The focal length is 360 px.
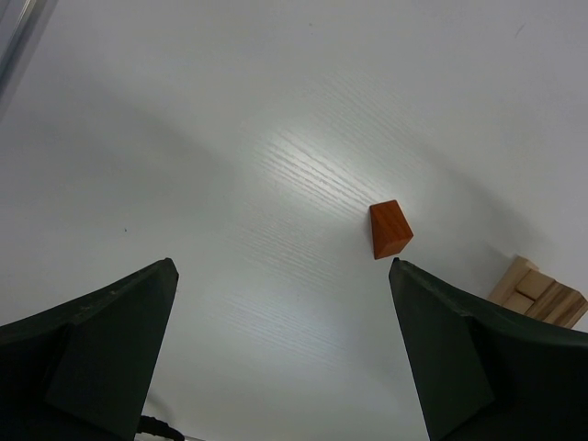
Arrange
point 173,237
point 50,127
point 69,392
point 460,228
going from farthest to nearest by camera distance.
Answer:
point 460,228 > point 173,237 > point 50,127 > point 69,392

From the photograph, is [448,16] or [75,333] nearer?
[75,333]

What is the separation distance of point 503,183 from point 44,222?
1.436ft

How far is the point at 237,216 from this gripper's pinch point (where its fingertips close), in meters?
0.177

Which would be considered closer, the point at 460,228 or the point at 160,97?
the point at 160,97

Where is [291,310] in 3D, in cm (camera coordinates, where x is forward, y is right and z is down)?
(36.0, -0.6, 8.9)

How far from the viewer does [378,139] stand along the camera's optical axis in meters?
0.336

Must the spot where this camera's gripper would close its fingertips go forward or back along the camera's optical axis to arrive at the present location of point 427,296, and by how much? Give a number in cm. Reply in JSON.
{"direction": "back", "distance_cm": 4.4}

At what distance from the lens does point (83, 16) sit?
0.821 feet

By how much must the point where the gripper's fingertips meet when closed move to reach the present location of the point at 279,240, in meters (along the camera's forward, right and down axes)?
(0.187, -0.010, -0.001)

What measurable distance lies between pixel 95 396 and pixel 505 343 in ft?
0.310

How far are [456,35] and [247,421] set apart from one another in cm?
43.7

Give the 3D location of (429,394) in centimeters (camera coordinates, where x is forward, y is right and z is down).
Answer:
(10.5, 3.9, 5.1)

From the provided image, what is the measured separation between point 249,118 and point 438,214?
218mm

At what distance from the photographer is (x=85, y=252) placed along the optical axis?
0.959 feet

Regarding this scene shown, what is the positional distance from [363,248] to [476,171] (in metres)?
0.146

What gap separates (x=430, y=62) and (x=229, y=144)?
7.86 inches

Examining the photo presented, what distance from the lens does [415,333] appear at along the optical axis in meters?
0.117

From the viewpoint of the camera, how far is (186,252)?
31.5cm

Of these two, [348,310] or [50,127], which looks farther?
[348,310]

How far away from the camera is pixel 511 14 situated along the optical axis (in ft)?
1.110

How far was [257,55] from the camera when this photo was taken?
11.31 inches

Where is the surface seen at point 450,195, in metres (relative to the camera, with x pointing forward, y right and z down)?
(0.375, 0.160, -0.027)

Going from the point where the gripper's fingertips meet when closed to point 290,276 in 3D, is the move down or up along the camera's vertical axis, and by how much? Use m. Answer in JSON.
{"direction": "down", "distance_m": 0.035}

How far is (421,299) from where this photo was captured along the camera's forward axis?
11.1 cm

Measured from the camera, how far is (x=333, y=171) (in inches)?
13.07

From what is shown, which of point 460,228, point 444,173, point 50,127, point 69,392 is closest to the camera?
point 69,392
